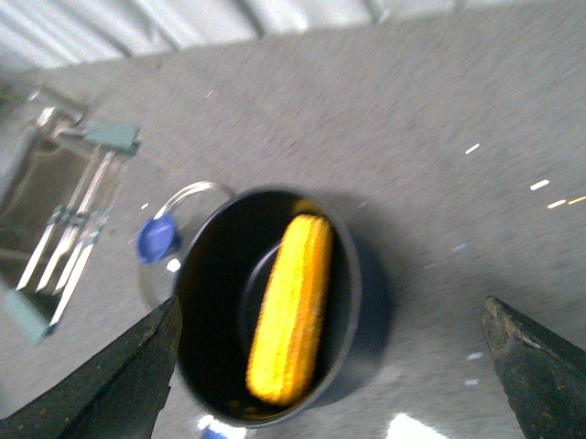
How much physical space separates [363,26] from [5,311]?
31.21 inches

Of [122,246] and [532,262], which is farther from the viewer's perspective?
[122,246]

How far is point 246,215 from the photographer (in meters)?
0.330

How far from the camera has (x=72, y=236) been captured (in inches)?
25.41

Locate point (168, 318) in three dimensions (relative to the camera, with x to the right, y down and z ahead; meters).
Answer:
(-0.031, 0.024, 0.091)

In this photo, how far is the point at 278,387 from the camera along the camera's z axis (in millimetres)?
270

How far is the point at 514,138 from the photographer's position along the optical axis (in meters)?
0.287

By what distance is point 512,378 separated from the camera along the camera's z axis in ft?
0.289

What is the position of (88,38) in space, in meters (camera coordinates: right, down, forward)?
(-0.423, -0.382, 0.744)

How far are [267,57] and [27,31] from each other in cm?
70.8

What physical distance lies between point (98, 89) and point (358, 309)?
2.816ft

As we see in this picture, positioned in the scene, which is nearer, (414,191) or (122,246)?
(414,191)

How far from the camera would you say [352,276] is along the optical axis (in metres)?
0.225

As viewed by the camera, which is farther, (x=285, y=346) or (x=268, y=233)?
(x=268, y=233)

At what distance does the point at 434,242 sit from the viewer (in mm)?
296

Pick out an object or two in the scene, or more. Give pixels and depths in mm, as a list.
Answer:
- metal rack [65,209]: 696 mm
- corn [288,311]: 284 mm
- pot [352,265]: 227 mm

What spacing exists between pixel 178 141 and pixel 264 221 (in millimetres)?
291

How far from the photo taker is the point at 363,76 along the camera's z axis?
0.394 m
